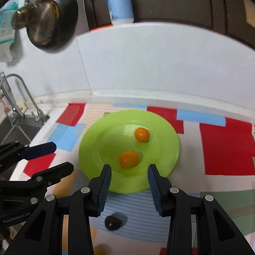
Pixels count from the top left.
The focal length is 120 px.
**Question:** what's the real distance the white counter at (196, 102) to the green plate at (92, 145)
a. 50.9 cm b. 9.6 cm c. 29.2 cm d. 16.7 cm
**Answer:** c. 29.2 cm

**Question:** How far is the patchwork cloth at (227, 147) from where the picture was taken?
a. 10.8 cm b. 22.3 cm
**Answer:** b. 22.3 cm

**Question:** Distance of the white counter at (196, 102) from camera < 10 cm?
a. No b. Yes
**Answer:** a. No

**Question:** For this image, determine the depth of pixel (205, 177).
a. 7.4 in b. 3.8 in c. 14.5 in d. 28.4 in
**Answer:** a. 7.4 in

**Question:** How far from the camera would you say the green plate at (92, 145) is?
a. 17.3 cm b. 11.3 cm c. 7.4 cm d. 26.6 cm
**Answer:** d. 26.6 cm

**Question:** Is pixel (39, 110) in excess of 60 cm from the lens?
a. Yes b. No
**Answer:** b. No

